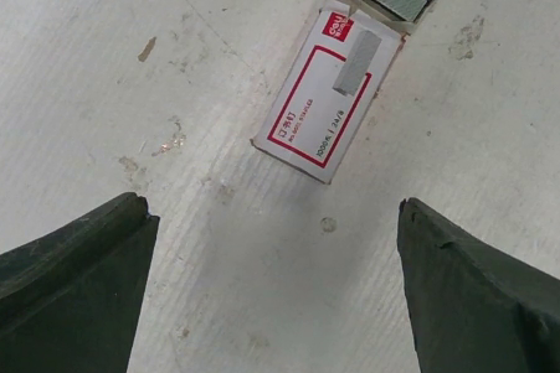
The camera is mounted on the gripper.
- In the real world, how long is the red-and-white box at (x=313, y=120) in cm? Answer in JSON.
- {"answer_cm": 6.6}
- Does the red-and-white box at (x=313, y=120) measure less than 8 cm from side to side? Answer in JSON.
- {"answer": true}
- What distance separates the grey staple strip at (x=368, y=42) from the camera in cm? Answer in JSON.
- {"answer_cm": 21.4}
